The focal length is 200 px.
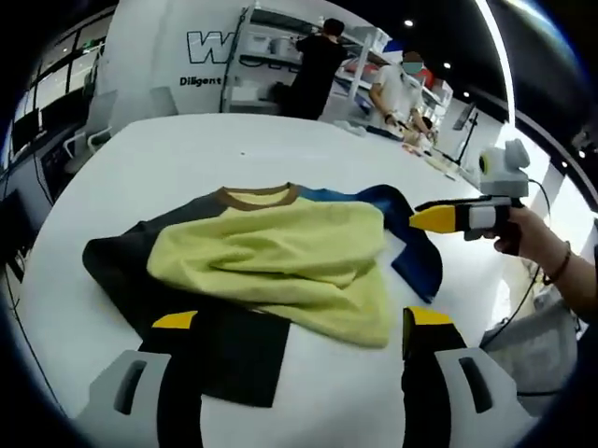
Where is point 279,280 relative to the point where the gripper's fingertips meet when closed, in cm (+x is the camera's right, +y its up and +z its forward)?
(-2.1, -0.5, 6.6)

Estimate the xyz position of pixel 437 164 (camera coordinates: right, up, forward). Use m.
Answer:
(1.017, 0.449, 1.204)

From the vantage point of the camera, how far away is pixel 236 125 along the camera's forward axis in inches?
25.55

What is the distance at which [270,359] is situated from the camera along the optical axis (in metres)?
0.133

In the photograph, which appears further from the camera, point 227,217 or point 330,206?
point 330,206

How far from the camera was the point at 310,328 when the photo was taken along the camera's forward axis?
16.7 cm

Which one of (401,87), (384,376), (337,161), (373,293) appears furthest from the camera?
(401,87)

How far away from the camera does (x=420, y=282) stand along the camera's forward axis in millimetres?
240

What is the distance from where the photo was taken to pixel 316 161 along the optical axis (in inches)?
19.95

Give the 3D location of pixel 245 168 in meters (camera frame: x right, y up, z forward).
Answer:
(-0.119, 0.113, 0.382)

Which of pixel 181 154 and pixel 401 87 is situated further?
pixel 401 87

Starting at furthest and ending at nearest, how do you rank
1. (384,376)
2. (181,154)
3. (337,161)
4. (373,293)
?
(337,161) → (181,154) → (373,293) → (384,376)

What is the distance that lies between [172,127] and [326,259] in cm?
71.6

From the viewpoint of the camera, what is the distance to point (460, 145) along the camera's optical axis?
1.473m

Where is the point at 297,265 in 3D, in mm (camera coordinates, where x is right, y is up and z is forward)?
(-6, -43, 200)

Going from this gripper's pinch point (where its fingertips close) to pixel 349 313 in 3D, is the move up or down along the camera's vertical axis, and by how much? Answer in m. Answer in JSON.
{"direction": "down", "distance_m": 0.041}

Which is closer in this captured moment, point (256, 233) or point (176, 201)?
point (256, 233)

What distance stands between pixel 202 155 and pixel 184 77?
7.389 ft

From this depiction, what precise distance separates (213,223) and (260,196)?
123 millimetres

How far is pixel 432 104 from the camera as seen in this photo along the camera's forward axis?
3.341 m

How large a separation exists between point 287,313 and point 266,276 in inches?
1.69

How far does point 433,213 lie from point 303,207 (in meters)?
0.159

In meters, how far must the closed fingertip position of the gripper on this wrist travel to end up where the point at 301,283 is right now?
0.067

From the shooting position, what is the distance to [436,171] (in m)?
1.024

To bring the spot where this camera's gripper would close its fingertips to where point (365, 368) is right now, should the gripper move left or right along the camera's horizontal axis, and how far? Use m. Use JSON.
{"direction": "right", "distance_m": 0.061}

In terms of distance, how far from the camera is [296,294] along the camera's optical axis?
18.3cm

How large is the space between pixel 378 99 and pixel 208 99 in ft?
6.346
